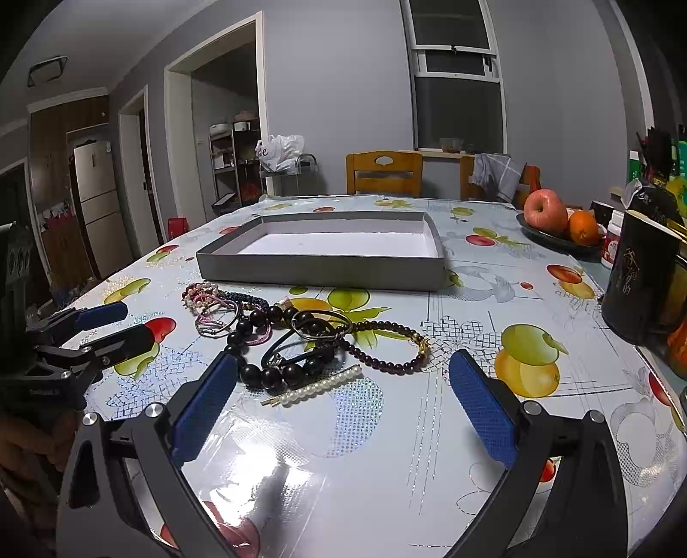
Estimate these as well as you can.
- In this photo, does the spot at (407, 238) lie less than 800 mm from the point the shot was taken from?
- yep
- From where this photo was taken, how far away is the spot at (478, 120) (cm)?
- Depth: 113.7 cm.
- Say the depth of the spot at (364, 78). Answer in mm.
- Around 1158 mm.
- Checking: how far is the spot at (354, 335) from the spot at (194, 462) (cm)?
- ~14.9 cm
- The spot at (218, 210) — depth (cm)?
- The camera is 256.0 cm from the spot at (218, 210).
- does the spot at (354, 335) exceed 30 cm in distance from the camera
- nope
